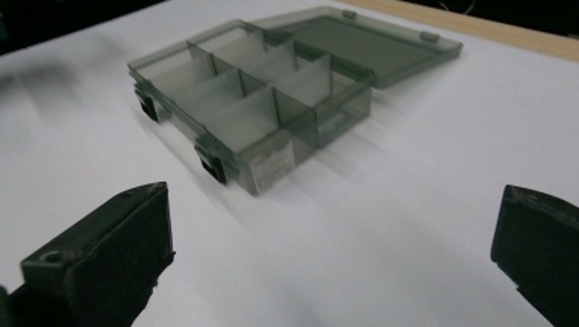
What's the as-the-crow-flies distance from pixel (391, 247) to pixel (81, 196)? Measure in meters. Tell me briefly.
The segment joining pixel (391, 247) and pixel (81, 196) has a length of 0.234 m.
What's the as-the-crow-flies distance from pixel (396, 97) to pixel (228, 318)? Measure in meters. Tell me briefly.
The segment joining pixel (396, 97) and pixel (228, 318) has a length of 0.225 m.
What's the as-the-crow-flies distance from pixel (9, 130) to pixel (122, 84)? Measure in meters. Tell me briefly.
The segment joining pixel (9, 130) and pixel (122, 84) has a length of 0.117 m.
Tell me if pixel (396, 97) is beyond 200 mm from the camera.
Yes
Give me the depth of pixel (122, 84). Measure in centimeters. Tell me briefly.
The depth of pixel (122, 84) is 38.6 cm.
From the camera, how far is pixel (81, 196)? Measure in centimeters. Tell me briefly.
Seen from the camera, pixel (81, 196) lies at a depth of 26.0 cm.
